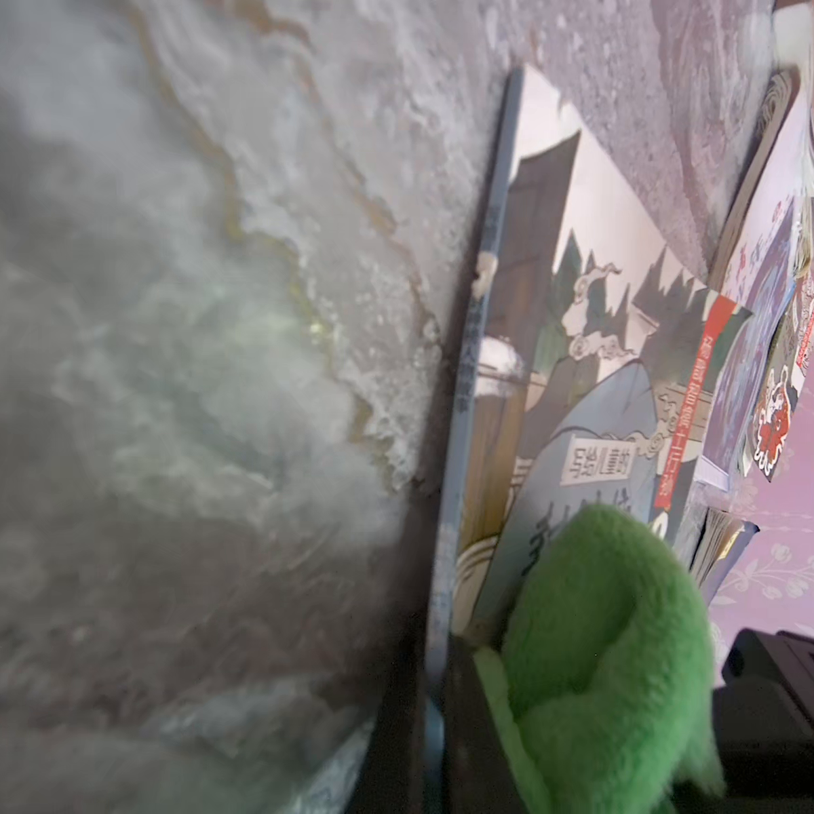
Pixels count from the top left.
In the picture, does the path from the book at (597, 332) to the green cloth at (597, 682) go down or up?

down

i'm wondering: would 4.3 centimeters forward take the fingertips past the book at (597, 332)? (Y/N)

N

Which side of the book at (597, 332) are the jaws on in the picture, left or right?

left

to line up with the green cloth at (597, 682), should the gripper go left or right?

right

